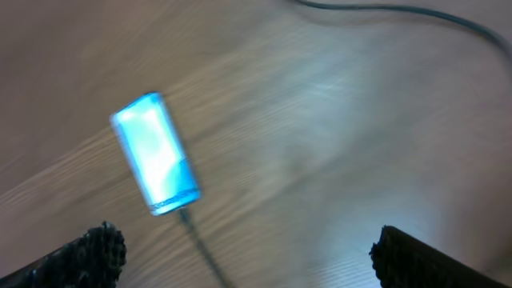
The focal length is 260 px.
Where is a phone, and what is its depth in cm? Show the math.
Position in the image: (142, 126)
Edges: (133, 102), (179, 207)
Size in pixels = √((179 - 133)² + (207 - 102)²) = 115 px
True size ≈ 15.9 cm
Depth = focal length · true size / size in pixels = 260 · 15.9 / 115 = 35.9 cm
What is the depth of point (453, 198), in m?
0.26
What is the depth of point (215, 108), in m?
0.33
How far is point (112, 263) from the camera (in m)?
0.09
